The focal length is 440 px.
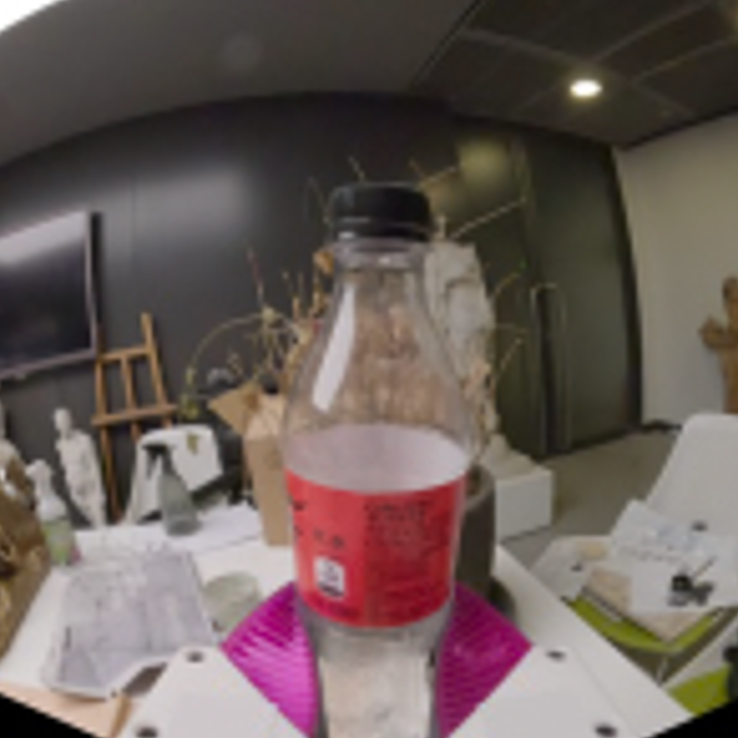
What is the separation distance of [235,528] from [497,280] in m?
2.551

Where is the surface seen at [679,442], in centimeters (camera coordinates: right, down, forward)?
(88.8, 18.7, 101.9)

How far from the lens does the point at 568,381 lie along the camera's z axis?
3122 millimetres

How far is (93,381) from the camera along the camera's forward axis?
2163 mm

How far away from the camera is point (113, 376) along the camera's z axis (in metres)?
2.202

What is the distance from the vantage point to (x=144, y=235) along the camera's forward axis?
86.96 inches

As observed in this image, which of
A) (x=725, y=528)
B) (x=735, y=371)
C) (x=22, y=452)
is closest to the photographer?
(x=725, y=528)

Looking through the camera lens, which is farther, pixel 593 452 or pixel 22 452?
pixel 593 452

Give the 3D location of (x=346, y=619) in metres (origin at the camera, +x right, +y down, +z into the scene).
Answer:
(-0.006, 0.063, 0.098)

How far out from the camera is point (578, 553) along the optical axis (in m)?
1.016

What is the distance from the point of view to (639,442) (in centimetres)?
316.1

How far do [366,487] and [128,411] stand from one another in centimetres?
248.7

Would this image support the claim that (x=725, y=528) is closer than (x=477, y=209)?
Yes

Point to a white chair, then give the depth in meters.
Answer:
(720,497), 0.852 meters

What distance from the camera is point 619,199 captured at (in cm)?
324.3

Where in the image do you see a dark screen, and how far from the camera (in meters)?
(17, 300), 1.941 meters

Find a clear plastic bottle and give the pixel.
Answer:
(381, 482)

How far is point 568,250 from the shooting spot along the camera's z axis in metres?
3.080

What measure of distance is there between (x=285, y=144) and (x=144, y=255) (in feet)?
3.451

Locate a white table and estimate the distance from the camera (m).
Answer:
(573, 629), 0.418 m

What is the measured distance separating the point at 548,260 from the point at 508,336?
0.693m
